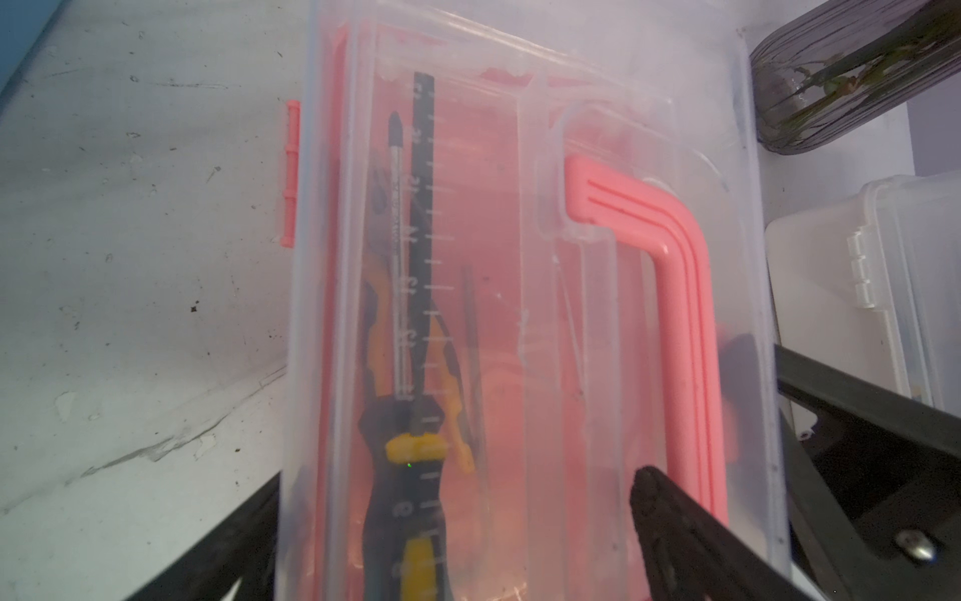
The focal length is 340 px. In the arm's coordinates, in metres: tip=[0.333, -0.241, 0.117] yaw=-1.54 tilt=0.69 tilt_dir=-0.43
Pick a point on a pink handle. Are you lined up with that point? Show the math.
Pink handle: pixel (612, 201)
Where the gripper would land if lowered vertically: (413, 417)
Offset right in the image ≈ 0.034 m
Offset up in the image ≈ 0.076 m
Image right, in the arm's axes = (cos(yaw), sin(yaw)) = (cos(-1.54), sin(-1.54)) = (0.031, -1.000)
Image up, in the arm's axes = (-sin(yaw), cos(yaw)) = (1.000, 0.031)
Move = offset right × image right + offset up × image up = 0.034 × (0.031, -1.000) + 0.076 × (1.000, 0.031) = (0.077, -0.032) m
Goal = tip + move = (0.333, -0.241) + (0.077, -0.032) = (0.410, -0.273) m
Distance to move = √(0.077² + (-0.032)²) = 0.083 m
Lined up (within 0.02 m)? 0.083 ≥ 0.02, so no
